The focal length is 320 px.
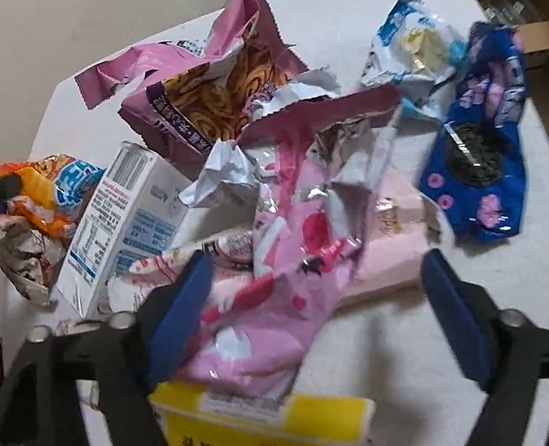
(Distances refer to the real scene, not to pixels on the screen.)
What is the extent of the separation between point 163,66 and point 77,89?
282mm

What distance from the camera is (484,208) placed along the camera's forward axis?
0.444 feet

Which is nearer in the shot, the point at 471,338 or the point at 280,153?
the point at 471,338

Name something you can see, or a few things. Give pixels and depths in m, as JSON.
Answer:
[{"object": "yellow pack", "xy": [261, 433], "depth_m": 0.122}, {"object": "pink wrapper", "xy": [277, 291], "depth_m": 0.110}, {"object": "blue cookie bag", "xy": [482, 164], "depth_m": 0.136}]

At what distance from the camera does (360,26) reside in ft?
0.710

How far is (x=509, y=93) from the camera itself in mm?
121

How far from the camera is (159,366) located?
7.6cm

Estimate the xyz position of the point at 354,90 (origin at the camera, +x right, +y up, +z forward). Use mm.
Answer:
(53, 90, 202)

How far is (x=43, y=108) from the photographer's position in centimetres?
47.2

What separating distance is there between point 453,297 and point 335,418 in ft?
0.248

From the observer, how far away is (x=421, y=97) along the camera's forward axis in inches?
6.39

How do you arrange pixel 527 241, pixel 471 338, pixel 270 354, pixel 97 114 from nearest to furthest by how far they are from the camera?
pixel 471 338, pixel 270 354, pixel 527 241, pixel 97 114

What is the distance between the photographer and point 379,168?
0.322 ft

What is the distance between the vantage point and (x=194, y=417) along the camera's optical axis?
136 mm

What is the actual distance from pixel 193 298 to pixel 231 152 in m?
0.091

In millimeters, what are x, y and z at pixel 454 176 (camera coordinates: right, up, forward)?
(90, 21, 143)

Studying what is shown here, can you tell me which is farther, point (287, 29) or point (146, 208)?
point (287, 29)

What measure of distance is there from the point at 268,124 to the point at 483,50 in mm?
121
